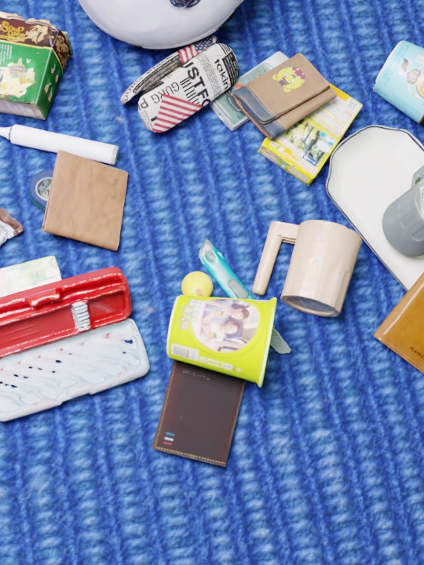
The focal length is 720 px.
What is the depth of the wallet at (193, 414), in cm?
90.2
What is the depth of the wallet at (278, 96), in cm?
98.1
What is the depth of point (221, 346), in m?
0.830
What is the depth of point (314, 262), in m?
0.896
